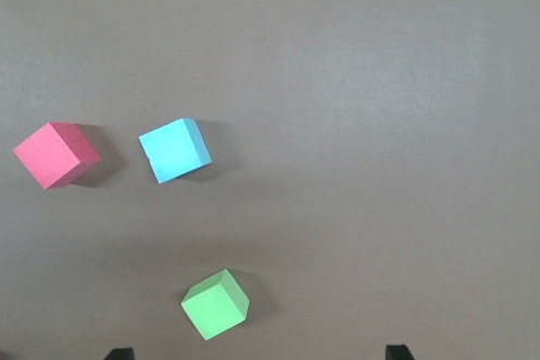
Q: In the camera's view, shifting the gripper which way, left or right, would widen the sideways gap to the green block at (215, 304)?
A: Right.
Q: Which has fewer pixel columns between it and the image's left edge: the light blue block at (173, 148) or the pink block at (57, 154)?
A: The pink block.
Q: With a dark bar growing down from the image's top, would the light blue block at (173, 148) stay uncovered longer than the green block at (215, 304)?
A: No.
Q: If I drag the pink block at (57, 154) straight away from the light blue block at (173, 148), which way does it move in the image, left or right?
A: Left.
